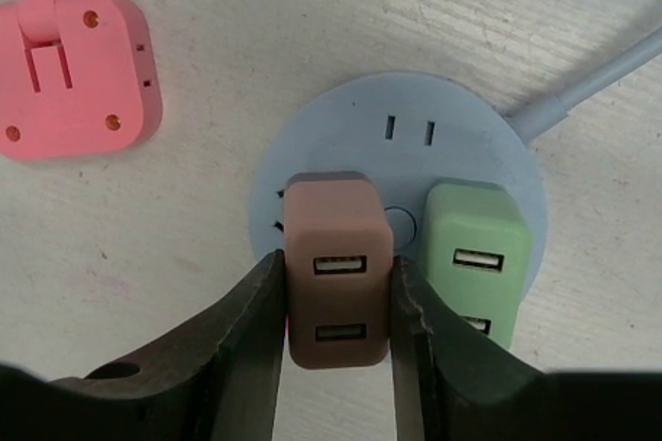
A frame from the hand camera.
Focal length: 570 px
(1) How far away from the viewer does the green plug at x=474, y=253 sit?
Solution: 5.8 inches
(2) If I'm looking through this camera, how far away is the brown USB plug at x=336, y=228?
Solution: 5.1 inches
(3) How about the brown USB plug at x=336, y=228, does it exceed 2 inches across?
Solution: nope
